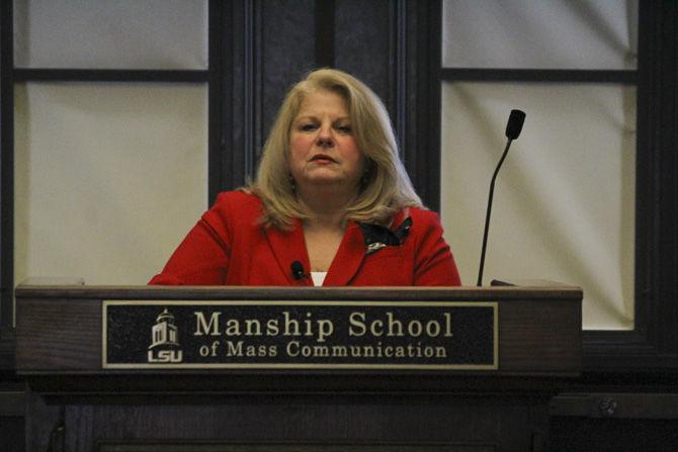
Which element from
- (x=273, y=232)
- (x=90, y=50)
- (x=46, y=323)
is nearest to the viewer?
(x=46, y=323)

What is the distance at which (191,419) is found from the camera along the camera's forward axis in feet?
13.5

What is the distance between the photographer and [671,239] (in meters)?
8.04

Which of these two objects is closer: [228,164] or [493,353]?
[493,353]

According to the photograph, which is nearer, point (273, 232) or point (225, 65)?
point (273, 232)

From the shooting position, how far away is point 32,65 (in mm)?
7937

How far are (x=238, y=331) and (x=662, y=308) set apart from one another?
426cm

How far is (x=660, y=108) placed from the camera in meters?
8.00

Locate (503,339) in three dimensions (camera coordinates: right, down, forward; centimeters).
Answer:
(31, 21, 409)

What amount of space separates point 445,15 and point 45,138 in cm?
155

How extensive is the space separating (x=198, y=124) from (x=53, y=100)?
0.54m

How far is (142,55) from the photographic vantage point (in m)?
7.94

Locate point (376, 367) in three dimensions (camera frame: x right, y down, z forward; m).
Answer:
(0.07, 0.26, 4.04)

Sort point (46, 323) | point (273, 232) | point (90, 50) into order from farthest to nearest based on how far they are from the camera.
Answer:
point (90, 50), point (273, 232), point (46, 323)

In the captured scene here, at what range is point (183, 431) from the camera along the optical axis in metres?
4.12

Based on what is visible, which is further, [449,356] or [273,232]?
[273,232]

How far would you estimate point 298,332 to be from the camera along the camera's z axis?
4.02 m

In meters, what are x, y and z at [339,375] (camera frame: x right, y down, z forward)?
(0.00, 0.28, 4.04)

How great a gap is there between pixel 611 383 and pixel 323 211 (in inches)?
91.0

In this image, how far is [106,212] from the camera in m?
7.99

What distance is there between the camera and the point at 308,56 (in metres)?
7.99

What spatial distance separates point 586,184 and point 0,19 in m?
2.24

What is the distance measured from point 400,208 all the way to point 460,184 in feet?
6.61
